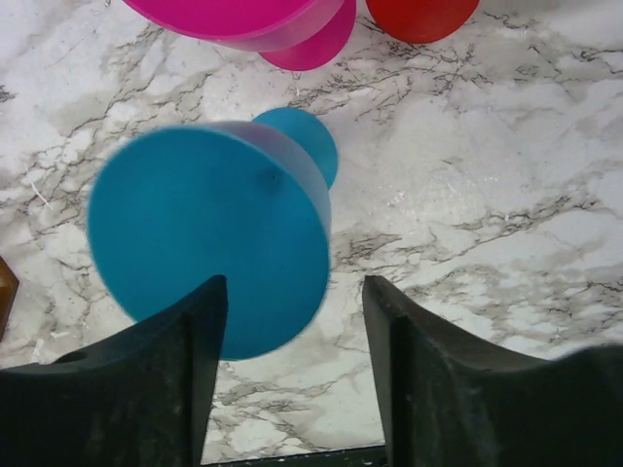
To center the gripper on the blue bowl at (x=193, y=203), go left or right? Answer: left
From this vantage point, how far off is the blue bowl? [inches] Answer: 6.1
